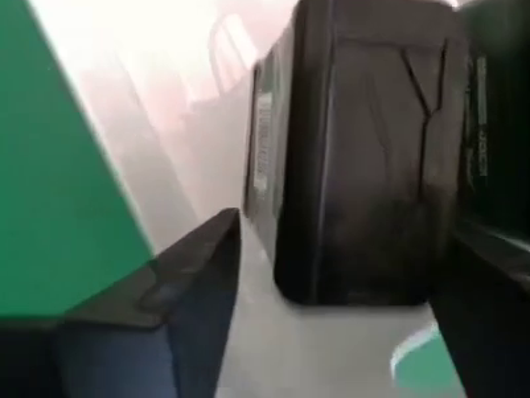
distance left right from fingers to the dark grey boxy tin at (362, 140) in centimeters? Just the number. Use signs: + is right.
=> +0.3
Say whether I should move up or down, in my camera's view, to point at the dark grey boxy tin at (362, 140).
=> up
